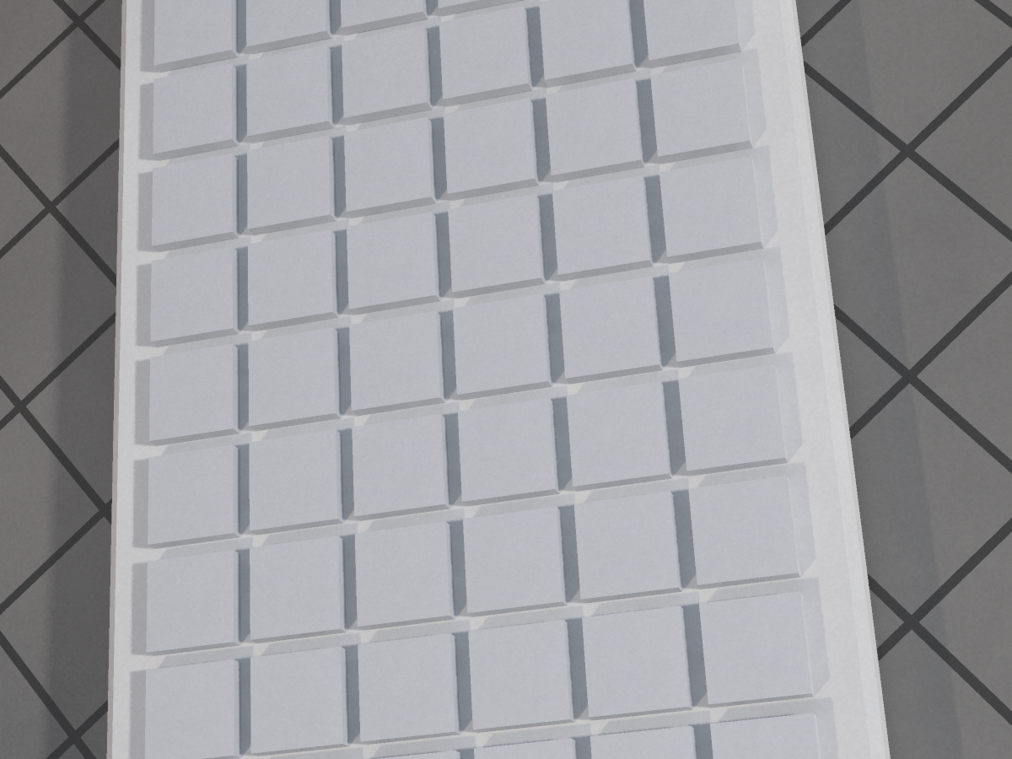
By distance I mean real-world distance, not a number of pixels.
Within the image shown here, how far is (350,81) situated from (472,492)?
0.08m

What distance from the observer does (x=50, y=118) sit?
1.282 ft

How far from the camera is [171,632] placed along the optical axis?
0.33 metres

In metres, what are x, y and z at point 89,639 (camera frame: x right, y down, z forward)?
(-0.076, 0.047, 0.349)

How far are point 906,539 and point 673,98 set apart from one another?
86mm

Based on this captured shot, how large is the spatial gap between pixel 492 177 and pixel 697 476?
0.218 ft

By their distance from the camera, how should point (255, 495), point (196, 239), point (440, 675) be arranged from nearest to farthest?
point (440, 675) → point (255, 495) → point (196, 239)

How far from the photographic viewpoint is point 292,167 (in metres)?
0.35

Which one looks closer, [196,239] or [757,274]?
[757,274]

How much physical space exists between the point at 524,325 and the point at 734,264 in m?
0.04

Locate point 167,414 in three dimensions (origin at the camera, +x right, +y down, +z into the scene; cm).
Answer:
(-6.0, 0.6, 34.0)

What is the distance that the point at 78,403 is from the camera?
36.6 centimetres

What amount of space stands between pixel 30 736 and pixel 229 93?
123mm

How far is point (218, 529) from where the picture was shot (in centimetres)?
33.0

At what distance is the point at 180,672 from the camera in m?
0.32

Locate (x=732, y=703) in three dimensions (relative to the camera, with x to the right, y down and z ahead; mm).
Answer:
(35, 50, 297)

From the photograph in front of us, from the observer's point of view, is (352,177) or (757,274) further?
(352,177)

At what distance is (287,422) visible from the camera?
1.097 ft

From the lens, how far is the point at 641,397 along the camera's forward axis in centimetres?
31.7

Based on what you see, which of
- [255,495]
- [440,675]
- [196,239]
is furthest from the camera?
[196,239]

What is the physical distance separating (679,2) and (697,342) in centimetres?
6.5

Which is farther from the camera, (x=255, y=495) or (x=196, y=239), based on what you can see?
(x=196, y=239)

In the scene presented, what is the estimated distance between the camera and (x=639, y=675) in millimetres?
301
